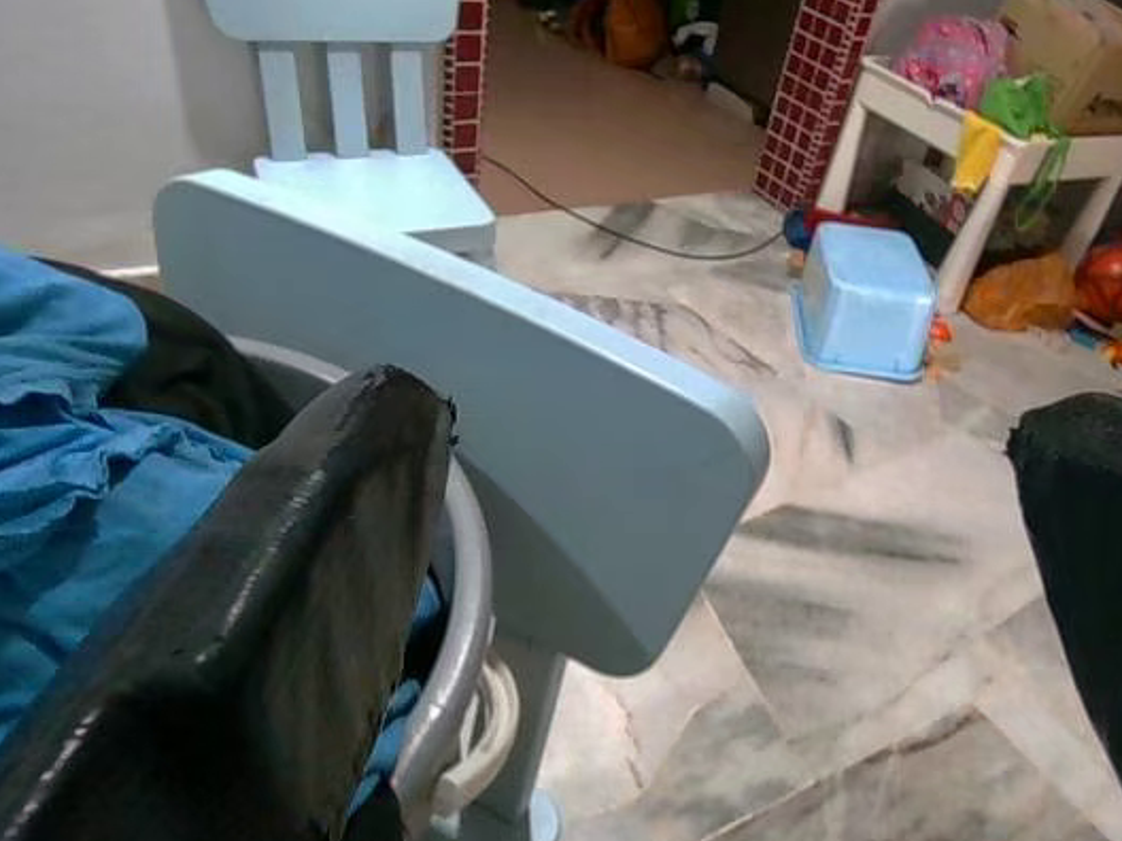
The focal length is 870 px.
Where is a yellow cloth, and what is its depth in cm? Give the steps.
Position in the image: (980, 136)
Edges: (970, 194), (984, 119)
Size in pixels = sqrt((984 - 970)^2 + (194 - 119)^2) = 76 px
True size ≈ 14.6 cm
Depth = focal length * true size / size in pixels = 870 * 14.6 / 76 = 167.1 cm
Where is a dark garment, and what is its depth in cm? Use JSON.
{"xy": [192, 376], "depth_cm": 40.9}
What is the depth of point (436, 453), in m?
0.10
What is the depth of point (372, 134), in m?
1.39
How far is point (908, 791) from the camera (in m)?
0.99
